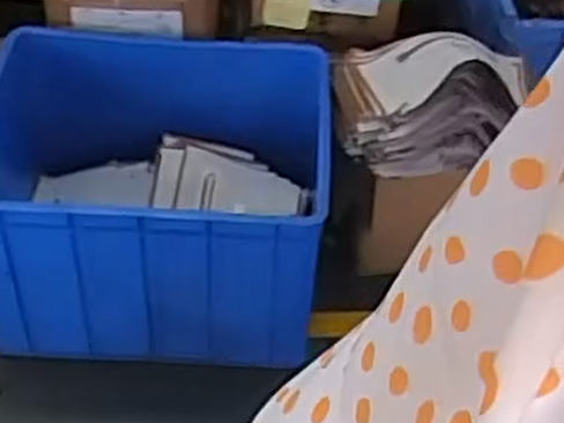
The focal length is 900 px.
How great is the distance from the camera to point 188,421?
1.590 m

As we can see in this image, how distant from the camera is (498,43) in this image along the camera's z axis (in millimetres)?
1661

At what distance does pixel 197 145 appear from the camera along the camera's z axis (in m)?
1.727

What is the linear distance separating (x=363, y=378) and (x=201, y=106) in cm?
141.2

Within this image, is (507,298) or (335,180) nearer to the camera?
(507,298)

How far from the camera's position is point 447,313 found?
263mm

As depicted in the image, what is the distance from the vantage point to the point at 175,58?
1628 mm

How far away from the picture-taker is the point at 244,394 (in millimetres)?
1627

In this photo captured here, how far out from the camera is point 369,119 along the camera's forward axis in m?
1.496

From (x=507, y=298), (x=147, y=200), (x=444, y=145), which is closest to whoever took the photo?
(x=507, y=298)

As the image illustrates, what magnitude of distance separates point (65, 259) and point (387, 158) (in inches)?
21.67

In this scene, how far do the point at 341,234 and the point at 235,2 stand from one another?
487 millimetres

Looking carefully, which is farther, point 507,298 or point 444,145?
point 444,145

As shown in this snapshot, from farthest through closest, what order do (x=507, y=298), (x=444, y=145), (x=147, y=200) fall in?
(x=147, y=200), (x=444, y=145), (x=507, y=298)

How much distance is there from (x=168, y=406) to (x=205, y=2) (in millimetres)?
741

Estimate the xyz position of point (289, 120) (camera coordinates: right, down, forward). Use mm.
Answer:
(15, -171, 1708)

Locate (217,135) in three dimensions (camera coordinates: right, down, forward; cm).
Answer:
(-12.3, -14.6, 175.8)

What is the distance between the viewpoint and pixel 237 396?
162.5cm

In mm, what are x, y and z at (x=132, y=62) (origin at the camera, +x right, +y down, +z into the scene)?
(-264, -262, 1617)

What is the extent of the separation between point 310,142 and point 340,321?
0.349 m

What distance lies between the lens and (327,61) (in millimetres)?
1645

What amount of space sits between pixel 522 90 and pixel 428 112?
9.40 inches
